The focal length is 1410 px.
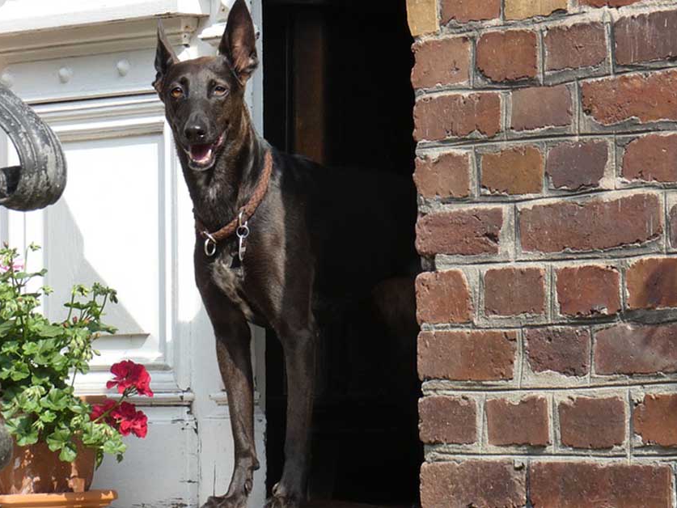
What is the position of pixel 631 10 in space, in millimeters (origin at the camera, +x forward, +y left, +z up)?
(2894, -604, 503)

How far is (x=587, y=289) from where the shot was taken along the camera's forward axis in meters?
2.91

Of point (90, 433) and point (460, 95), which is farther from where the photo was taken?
point (90, 433)

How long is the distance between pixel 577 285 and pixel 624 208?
0.62ft

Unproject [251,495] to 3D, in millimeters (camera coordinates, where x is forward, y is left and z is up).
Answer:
(4029, 250, -690)

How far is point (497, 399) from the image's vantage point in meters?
3.01

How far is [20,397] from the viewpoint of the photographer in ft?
11.9

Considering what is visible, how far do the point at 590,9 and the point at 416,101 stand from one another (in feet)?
1.48

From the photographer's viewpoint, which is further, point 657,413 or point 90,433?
point 90,433

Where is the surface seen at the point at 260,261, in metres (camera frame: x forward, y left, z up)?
(3.74, 0.21, -0.02)

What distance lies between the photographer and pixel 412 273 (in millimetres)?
4364

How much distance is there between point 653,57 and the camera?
2.86 meters

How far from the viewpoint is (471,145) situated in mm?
3079

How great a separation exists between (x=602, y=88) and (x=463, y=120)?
0.33 metres

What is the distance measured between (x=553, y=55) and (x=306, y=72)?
2382mm

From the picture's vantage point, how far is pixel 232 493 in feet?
12.2

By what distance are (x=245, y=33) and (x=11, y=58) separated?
94 centimetres

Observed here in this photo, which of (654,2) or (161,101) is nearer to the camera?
(654,2)

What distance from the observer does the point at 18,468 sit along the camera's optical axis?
367 cm

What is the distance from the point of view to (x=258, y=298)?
3764 mm

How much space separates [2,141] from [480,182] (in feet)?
6.14
